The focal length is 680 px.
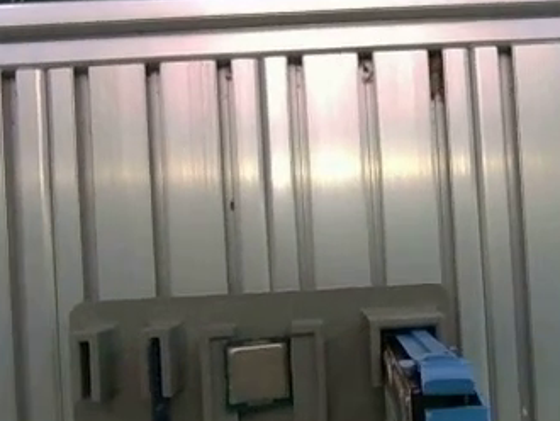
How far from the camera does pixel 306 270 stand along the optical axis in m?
0.38

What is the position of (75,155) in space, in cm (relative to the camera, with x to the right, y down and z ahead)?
(-11.3, -3.0, 39.3)

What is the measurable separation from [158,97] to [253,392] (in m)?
0.17

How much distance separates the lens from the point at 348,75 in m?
0.38

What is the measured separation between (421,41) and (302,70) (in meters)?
0.07

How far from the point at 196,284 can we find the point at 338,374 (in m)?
0.09

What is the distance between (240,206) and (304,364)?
95 millimetres

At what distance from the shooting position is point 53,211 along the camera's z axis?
1.292 ft

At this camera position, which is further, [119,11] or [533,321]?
[119,11]

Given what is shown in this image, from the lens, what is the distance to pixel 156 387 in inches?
13.76

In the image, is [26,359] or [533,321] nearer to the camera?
[533,321]

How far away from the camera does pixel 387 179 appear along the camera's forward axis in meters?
0.38

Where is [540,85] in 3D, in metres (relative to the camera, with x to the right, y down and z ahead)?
(0.149, -0.072, 0.374)

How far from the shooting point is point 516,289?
0.37 metres

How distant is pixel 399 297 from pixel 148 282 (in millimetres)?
139

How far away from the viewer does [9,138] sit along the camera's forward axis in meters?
0.40

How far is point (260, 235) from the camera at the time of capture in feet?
1.25

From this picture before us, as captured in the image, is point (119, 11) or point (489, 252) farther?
point (119, 11)

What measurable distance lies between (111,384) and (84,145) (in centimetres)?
13.4

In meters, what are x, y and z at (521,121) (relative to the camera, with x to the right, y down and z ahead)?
(0.138, -0.051, 0.373)

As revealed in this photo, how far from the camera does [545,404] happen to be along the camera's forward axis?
0.36 metres
